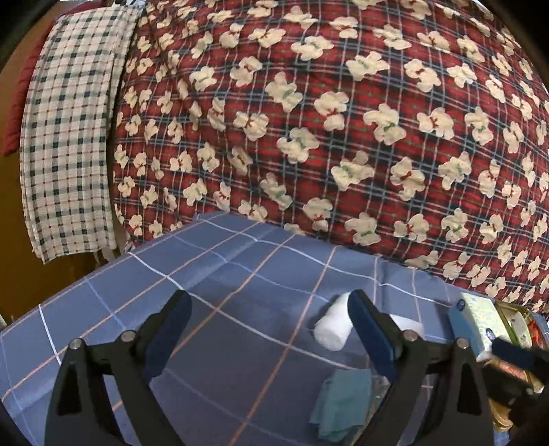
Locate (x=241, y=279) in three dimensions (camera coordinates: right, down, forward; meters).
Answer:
(-0.038, 0.061, 0.281)

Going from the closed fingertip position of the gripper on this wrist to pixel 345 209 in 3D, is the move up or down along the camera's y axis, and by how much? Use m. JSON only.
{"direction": "up", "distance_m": 0.082}

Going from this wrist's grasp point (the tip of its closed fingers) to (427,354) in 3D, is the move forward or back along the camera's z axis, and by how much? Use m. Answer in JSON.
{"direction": "back", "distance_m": 0.078}

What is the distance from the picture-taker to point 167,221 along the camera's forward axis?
1.964 feet

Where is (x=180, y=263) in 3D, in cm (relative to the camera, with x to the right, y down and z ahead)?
(-12.9, 4.3, 28.8)

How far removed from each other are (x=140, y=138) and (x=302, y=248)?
1.905 ft

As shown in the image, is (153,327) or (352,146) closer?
(153,327)

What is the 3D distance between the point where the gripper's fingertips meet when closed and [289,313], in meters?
0.12

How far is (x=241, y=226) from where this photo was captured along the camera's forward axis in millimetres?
433

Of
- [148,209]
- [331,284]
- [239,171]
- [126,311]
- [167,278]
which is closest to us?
[126,311]

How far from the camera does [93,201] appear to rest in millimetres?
540

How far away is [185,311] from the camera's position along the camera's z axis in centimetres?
10.0

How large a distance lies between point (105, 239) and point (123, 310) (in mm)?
638

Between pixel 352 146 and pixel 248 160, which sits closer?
pixel 352 146

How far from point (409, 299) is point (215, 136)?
0.50 m

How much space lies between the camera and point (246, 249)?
35.1 centimetres

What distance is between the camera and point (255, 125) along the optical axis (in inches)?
14.43

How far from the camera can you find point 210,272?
28.2 cm

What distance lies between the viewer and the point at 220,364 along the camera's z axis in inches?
6.43

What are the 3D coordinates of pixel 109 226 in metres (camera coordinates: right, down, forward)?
(-0.587, -0.030, 0.613)

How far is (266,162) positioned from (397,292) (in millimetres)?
338

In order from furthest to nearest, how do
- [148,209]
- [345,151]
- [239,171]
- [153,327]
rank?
[148,209]
[239,171]
[345,151]
[153,327]

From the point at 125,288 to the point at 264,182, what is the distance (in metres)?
0.32

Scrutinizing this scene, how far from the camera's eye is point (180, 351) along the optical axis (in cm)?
16.5

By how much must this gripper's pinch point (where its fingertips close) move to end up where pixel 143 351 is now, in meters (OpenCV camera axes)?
(-0.047, 0.010, -0.071)

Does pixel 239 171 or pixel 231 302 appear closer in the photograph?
pixel 231 302

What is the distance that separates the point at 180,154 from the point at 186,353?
50.1 cm
